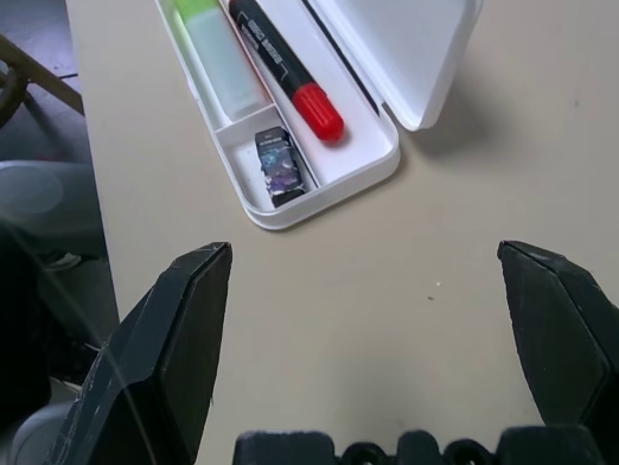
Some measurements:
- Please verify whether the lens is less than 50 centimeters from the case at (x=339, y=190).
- yes
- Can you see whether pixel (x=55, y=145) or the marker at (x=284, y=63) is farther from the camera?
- pixel (x=55, y=145)
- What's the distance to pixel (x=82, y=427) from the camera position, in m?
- about 0.070 meters
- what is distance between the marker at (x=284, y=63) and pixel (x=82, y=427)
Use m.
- about 0.226 meters
